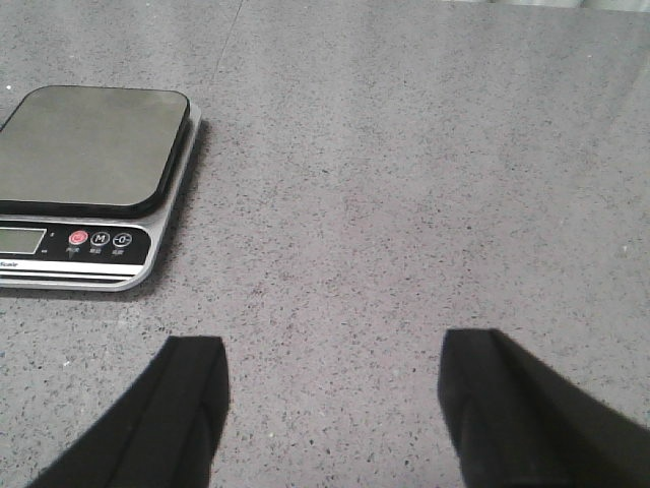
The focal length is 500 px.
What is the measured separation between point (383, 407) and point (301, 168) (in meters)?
0.215

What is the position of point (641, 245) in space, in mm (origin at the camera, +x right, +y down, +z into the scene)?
(240, 10, 380)

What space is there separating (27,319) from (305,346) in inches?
6.90

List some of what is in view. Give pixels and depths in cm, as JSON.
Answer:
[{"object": "countertop", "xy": [427, 183], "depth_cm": 41.8}]

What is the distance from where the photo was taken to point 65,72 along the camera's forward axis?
0.515 metres

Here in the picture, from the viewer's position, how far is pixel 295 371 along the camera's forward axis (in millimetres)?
300

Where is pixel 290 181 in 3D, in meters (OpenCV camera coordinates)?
(-0.026, -0.042, 0.414)

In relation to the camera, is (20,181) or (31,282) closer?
(31,282)

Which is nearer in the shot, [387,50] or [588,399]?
[588,399]

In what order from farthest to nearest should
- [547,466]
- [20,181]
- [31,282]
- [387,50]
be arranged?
[387,50] > [20,181] > [31,282] > [547,466]

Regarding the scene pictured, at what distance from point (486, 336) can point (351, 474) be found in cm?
18.9

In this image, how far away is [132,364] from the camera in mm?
299

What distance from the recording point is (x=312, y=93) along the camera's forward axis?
0.506 m

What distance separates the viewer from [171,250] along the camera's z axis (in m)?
0.359

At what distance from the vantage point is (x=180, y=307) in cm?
32.7

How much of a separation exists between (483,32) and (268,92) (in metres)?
0.288

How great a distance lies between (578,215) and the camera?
39.9 centimetres

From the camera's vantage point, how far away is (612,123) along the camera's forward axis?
0.487 m
